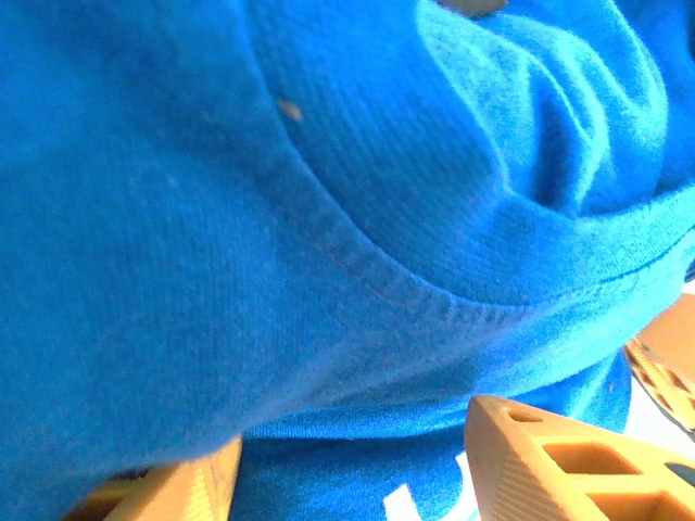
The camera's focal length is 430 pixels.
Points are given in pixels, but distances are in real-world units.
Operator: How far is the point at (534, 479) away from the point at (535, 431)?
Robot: roughly 0.5 inches
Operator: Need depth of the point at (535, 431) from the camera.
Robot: roughly 2.9 inches
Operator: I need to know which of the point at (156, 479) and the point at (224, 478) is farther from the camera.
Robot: the point at (224, 478)
